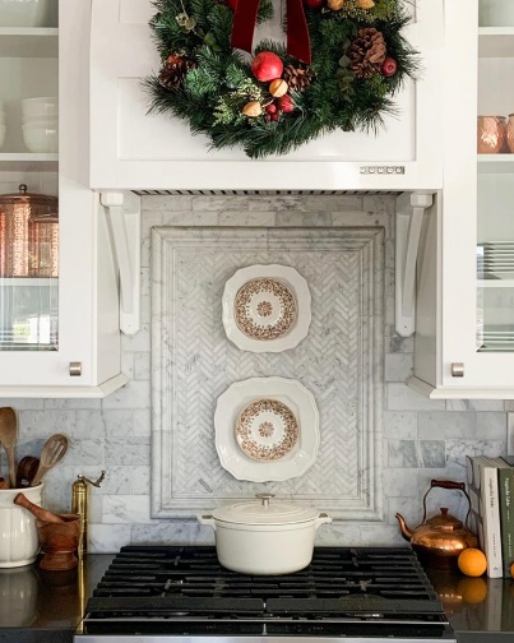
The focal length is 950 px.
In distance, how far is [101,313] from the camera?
2146 millimetres

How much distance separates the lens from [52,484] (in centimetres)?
248

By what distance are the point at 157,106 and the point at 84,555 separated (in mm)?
1174

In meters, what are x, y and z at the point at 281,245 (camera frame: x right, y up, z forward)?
(0.06, 0.20, 2.44)

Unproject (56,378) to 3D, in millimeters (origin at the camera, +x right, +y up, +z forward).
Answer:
(-434, -122, 2068)

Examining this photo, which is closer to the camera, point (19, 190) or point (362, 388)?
point (19, 190)

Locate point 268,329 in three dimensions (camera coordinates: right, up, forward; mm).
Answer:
(29, -21, 2438)

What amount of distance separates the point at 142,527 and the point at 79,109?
3.58 feet

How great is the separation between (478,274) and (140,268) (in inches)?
34.8

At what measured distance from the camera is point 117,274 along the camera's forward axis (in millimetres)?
2375

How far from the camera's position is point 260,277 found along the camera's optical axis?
2.43 m

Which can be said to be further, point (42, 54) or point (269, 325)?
point (269, 325)

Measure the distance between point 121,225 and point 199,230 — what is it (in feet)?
0.91

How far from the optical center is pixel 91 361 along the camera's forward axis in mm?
2073

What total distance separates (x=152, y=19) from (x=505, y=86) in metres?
0.77

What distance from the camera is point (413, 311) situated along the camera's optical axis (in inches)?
94.0

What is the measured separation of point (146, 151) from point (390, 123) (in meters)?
0.52

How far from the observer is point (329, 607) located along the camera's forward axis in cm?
195

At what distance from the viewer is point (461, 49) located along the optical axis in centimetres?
200

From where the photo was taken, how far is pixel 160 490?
2.47 metres
